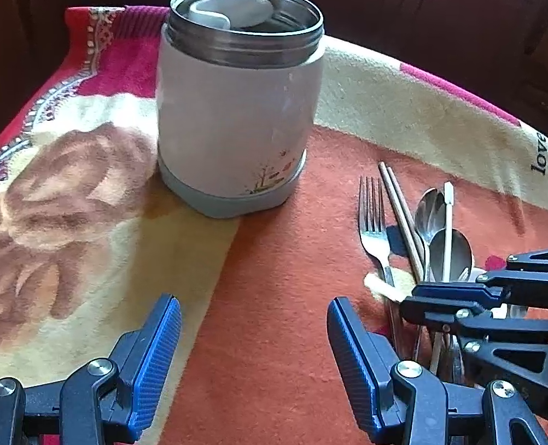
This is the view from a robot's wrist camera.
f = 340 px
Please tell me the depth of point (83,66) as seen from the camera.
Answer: 301mm
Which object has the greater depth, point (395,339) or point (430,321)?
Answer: Point (395,339)
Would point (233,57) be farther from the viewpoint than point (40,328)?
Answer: No
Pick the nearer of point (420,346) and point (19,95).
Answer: Point (420,346)
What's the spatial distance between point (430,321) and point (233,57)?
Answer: 160mm
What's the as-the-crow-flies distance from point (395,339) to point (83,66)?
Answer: 393mm
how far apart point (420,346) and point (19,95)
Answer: 889mm
